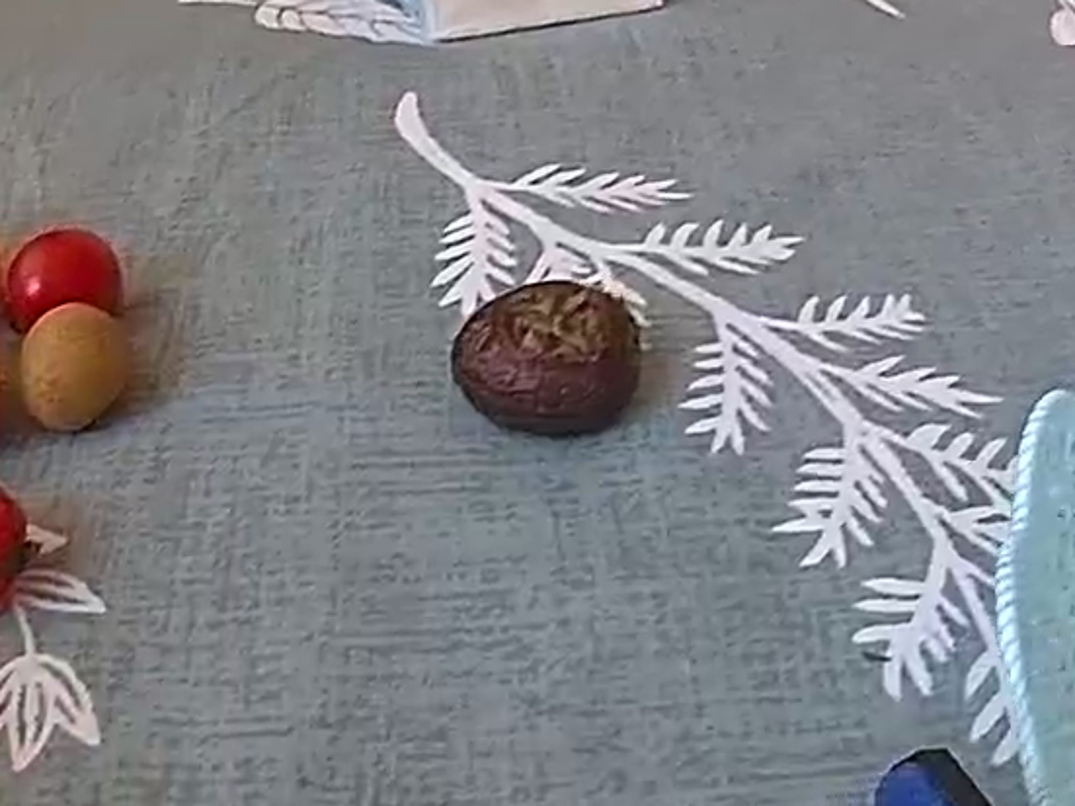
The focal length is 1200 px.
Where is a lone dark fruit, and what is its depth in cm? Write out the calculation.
Pixel: (545, 358)
Opposite edges: (451, 359), (642, 359)
Apparent size = 642 - 451 = 191 px
Actual size ≈ 4.1 cm
Depth = focal length × actual size / apparent size = 1200 × 4.1 / 191 = 25.8 cm
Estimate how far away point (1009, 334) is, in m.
0.27
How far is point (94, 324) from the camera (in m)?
0.27
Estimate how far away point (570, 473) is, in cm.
24.9
